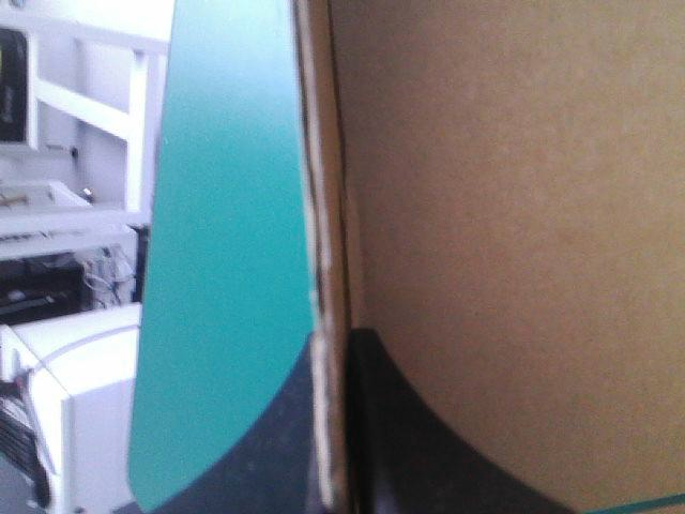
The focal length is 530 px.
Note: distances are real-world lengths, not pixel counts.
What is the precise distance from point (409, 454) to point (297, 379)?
0.094ft

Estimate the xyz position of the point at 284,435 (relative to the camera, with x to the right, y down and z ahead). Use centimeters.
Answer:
(-0.8, 2.9, 7.7)

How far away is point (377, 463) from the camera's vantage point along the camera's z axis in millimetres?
69

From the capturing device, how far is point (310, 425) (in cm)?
7.9

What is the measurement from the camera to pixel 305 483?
2.51 inches

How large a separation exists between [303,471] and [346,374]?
0.037 metres

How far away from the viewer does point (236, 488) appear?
6.3cm

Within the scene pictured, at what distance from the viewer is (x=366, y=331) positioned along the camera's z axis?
0.378ft

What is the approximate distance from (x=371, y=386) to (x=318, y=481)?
0.027 metres

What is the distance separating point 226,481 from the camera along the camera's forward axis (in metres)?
0.065

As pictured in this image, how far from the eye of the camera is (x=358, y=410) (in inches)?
3.62

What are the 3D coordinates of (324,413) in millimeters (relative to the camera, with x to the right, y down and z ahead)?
(-2, 28, 82)

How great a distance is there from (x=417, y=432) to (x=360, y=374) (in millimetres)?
20

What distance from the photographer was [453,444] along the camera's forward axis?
0.073m

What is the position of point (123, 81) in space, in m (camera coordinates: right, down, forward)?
(-0.910, -0.631, 2.260)

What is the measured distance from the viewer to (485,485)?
0.205ft
